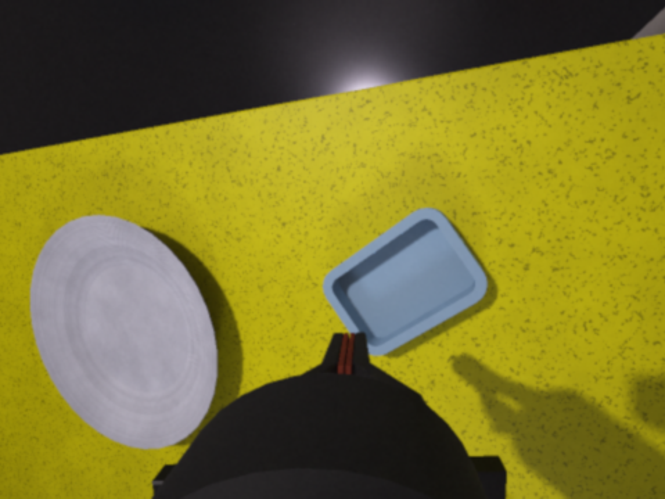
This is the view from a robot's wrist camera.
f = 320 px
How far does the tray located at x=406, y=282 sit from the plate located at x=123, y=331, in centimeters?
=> Approx. 33 cm.
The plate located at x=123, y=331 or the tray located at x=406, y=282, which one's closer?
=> The tray.
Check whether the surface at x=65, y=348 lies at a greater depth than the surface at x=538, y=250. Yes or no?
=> Yes.
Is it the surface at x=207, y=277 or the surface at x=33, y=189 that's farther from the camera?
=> The surface at x=33, y=189.
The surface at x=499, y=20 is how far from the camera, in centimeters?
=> Approx. 71 cm.
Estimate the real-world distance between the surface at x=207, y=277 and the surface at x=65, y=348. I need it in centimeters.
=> Approx. 22 cm.
